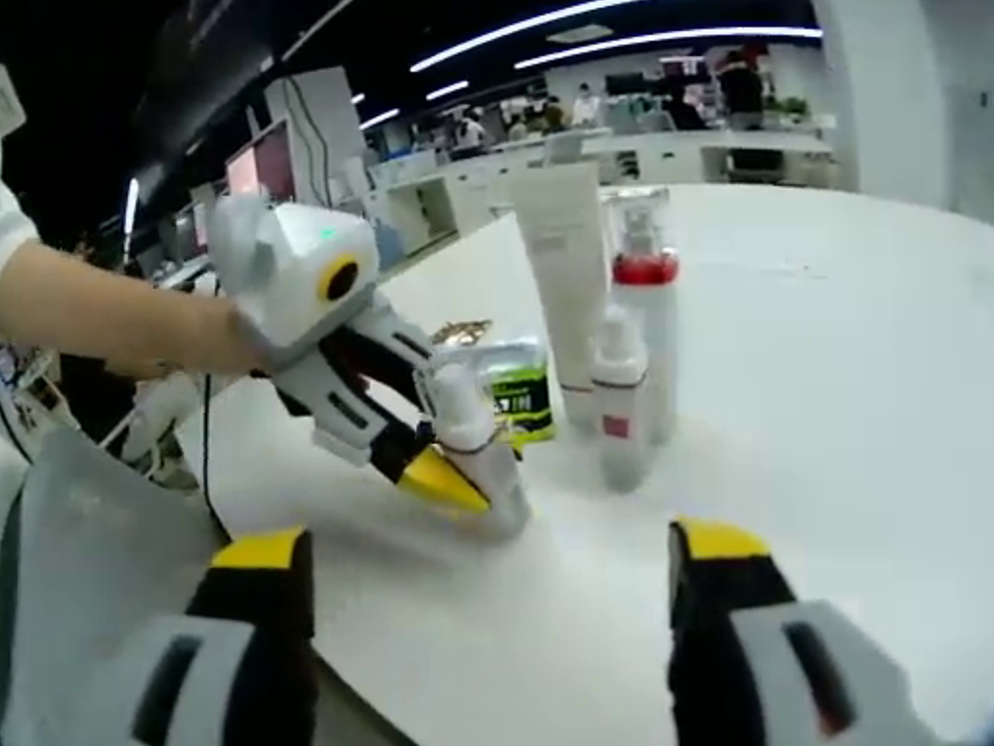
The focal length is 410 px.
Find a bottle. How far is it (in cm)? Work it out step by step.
Position in the image: (621, 355)
Edges: (595, 397), (646, 397)
Apparent size = 646 - 595 = 51 px
Real size ≈ 2.7 cm
Distance = focal length × real size / apparent size = 410 × 2.7 / 51 = 21.7 cm
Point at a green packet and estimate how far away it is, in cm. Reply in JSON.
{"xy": [514, 369], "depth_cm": 38.8}
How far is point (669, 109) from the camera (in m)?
3.152
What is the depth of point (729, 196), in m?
0.758
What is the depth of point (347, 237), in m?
0.175
